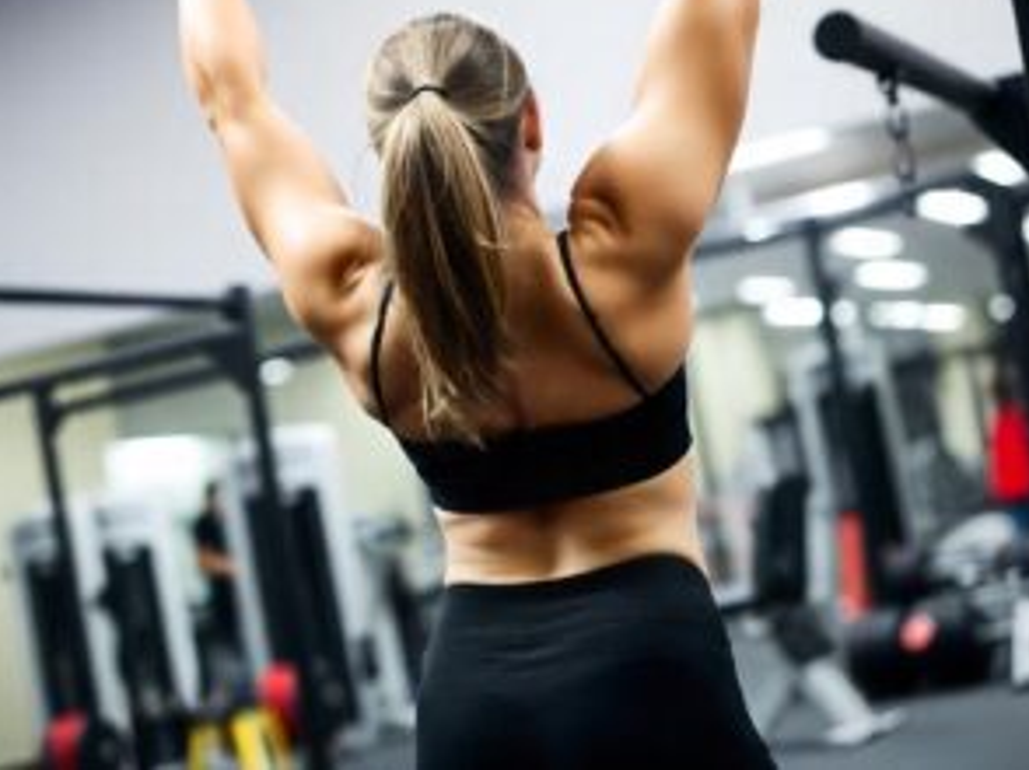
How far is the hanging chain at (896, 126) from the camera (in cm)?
357.2
